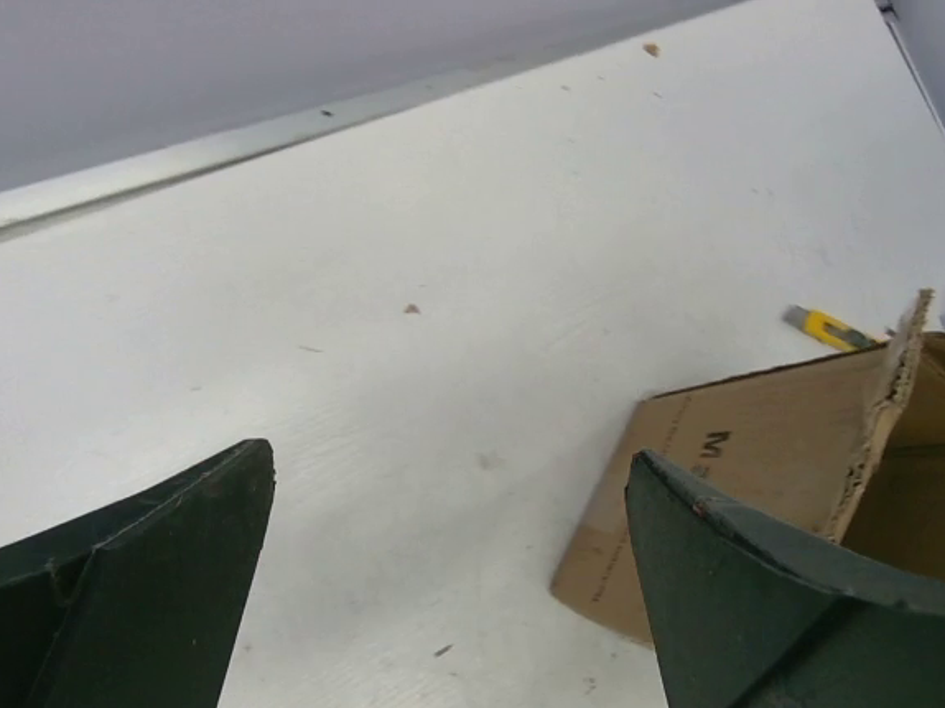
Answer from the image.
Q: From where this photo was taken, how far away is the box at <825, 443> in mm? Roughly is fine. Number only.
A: 295
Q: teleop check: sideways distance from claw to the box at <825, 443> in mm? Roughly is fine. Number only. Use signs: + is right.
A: +167
